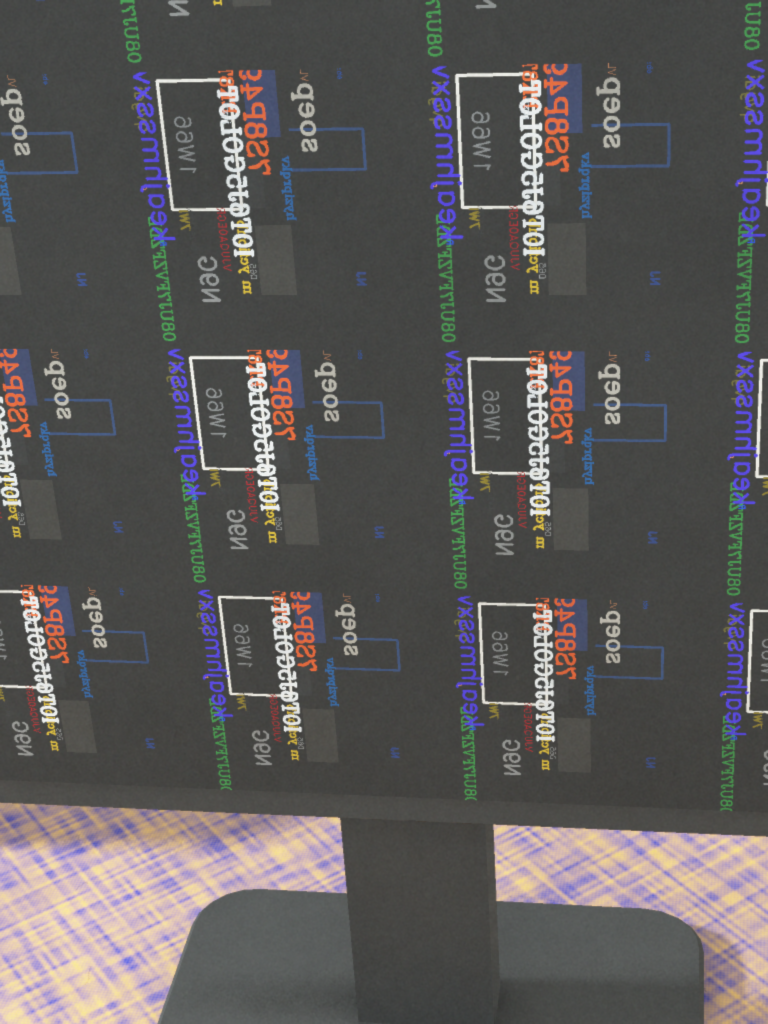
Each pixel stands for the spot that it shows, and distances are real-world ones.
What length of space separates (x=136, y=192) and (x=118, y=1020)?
0.368 m

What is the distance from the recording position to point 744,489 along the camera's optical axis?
23.74 inches

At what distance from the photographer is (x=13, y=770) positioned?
70.5cm

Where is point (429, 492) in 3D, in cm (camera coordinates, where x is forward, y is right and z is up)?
(62.1, 1.5, 0.6)

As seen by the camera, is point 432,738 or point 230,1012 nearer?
point 432,738

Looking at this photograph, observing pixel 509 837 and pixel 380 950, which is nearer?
pixel 380 950

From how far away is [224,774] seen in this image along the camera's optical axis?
27.20 inches

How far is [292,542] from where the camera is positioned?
0.638m

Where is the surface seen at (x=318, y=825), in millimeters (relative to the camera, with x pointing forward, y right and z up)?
(884, -31, -148)

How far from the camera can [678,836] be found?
33.88 inches

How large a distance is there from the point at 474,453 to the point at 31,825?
0.387m

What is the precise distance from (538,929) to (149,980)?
6.58 inches

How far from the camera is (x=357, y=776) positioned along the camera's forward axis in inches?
26.86

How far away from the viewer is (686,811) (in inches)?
26.32

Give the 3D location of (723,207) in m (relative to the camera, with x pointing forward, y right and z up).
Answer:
(0.559, 0.101, 0.091)

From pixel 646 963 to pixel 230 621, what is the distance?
249mm

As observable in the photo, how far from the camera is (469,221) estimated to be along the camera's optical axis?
22.55 inches

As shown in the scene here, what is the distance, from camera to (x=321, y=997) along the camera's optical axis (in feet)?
2.521

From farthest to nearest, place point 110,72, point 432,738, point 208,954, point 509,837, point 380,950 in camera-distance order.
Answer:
point 509,837
point 208,954
point 380,950
point 432,738
point 110,72

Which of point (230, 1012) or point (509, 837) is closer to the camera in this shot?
point (230, 1012)

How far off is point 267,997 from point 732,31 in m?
0.437

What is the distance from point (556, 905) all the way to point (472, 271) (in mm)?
338

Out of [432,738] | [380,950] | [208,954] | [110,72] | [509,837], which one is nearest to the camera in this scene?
[110,72]
